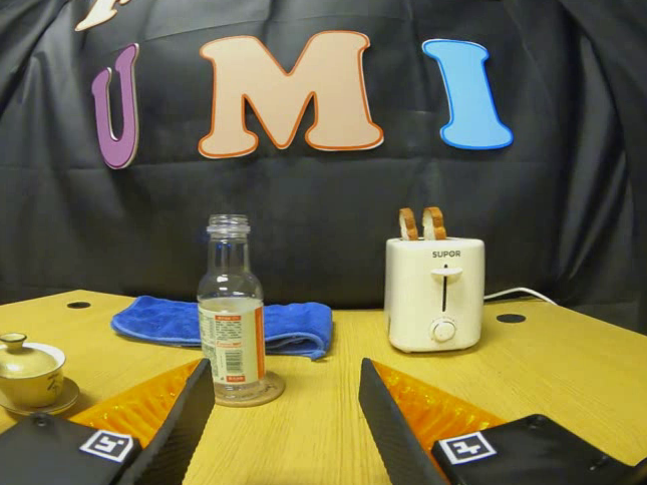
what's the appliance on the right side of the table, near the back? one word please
toaster
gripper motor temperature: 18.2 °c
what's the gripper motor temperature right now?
the gripper motor is at 18.2 °c.
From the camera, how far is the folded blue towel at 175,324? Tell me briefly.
I'd estimate 42.3 centimeters.
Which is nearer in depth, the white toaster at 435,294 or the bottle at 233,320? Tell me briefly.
The bottle is nearer the lens.
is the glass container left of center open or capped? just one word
open
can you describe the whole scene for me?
a light wooden table holds a clear bottle on a coaster, a blue towel, a white toaster with bread sticking out, and a small lidded cup at the left edge. behind it hangs a dark cloth with big colorful letters on it. two gripper fingers with orange inner pads reach in from the bottom.
